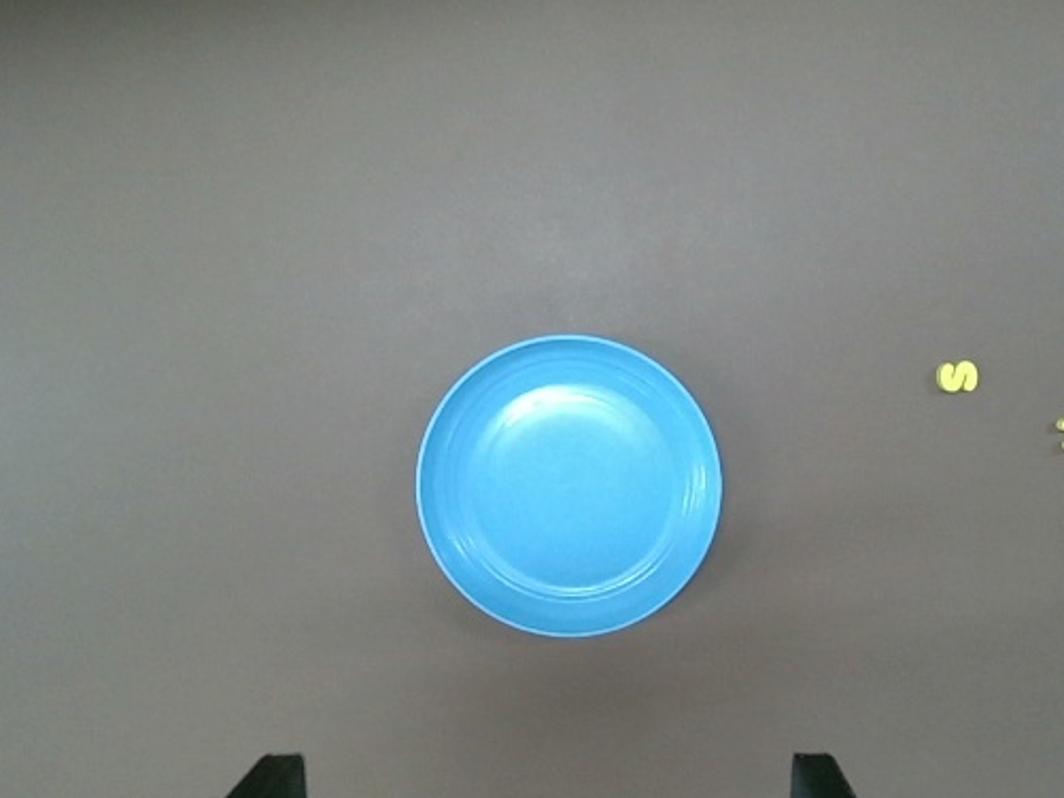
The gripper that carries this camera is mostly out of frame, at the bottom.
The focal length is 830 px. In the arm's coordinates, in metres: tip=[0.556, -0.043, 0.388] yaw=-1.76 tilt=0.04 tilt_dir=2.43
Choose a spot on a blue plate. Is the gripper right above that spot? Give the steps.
Blue plate: at (570, 461)
Going straight down, the gripper lands at: (599, 484)
Gap right in the image ≈ -0.019 m
Gap up in the image ≈ 0.016 m
Image right, in the arm's axes = (cos(yaw), sin(yaw)) = (cos(-1.76), sin(-1.76)) = (-0.188, -0.982)
Image up, in the arm's axes = (-sin(yaw), cos(yaw)) = (0.982, -0.188)
Move = gap right × image right + gap up × image up = -0.019 × (-0.188, -0.982) + 0.016 × (0.982, -0.188) = (0.019, 0.016) m
New position = tip + move = (0.556, -0.043) + (0.019, 0.016) = (0.575, -0.027) m
Distance to move = √(0.019² + 0.016²) = 0.025 m
Lined up (within 0.02 m)? 0.025 ≥ 0.02, so no
